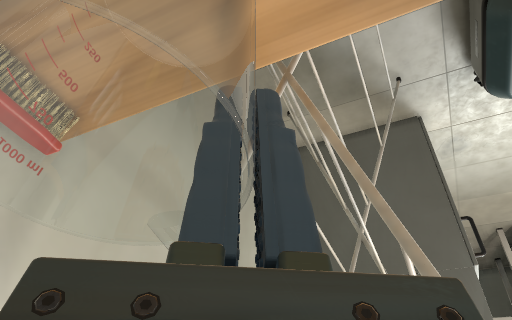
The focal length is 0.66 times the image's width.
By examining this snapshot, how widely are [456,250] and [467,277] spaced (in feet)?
0.297

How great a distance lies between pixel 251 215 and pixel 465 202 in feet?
4.606

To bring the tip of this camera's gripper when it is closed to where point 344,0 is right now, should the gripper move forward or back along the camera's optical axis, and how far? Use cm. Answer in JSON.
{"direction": "forward", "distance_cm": 18.3}

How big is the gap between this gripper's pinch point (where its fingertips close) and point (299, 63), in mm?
1290

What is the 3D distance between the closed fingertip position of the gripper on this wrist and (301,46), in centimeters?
25.1

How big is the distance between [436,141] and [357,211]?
1.156 meters

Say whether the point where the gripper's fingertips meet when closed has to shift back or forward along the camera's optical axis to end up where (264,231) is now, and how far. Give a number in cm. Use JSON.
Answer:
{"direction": "back", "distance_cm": 7.9}

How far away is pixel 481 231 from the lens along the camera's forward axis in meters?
2.159

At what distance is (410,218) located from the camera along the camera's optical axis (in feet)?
4.057

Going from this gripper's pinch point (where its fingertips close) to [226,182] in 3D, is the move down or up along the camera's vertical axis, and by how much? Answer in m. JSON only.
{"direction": "down", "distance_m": 0.034}

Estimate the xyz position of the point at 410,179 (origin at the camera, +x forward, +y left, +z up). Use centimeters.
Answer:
(134.0, -60.6, -7.6)

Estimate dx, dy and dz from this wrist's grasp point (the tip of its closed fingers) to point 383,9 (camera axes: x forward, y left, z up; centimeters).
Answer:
(18.6, -13.5, 12.7)

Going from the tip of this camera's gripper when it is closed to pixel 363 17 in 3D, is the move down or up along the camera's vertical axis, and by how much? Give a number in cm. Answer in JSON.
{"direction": "up", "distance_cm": 12.2}

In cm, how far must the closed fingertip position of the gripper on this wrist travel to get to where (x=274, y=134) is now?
4.6

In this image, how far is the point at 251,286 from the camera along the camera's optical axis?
0.061 metres

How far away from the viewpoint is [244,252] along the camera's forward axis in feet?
3.742

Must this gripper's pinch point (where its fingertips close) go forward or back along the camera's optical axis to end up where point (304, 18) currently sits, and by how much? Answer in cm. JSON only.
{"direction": "forward", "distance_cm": 19.9}

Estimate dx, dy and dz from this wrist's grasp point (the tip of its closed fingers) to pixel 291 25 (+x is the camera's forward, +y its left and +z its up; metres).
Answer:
(0.206, -0.043, 0.119)

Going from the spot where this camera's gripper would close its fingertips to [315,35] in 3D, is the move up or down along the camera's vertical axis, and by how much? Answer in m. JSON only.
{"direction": "up", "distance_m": 0.110}

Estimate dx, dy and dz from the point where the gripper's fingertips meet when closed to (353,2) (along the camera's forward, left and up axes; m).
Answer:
(0.183, -0.104, 0.133)
